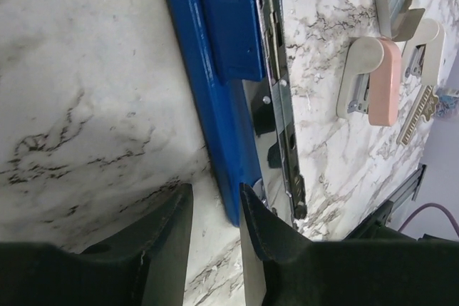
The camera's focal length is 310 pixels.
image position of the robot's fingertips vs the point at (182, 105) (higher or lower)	Lower.
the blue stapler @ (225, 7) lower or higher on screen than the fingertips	Higher.
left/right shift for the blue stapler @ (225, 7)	0.6 centimetres to the right.
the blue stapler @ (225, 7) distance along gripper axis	2.3 centimetres.
